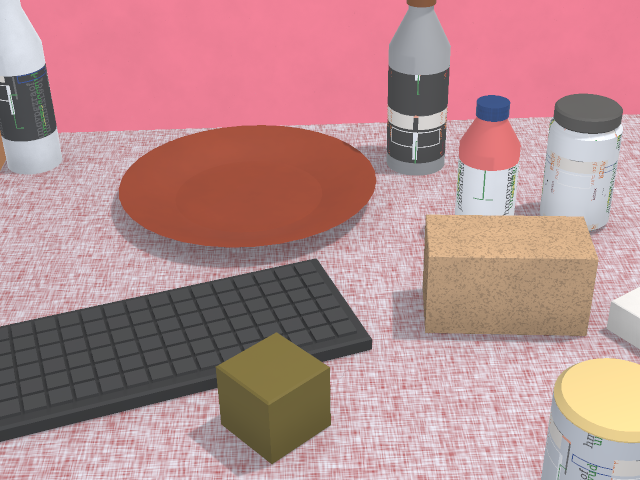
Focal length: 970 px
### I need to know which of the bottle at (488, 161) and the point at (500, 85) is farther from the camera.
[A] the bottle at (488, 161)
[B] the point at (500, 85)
[B]

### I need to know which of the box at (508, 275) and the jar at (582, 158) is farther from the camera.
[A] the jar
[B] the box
[A]

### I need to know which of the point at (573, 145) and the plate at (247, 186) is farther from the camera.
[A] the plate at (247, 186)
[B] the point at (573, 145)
[A]

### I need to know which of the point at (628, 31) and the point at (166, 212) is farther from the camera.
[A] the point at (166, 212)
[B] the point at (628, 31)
[B]

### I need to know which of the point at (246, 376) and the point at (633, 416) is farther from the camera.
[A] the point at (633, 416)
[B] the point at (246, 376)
[B]

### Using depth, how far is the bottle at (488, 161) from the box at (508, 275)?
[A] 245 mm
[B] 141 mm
[B]

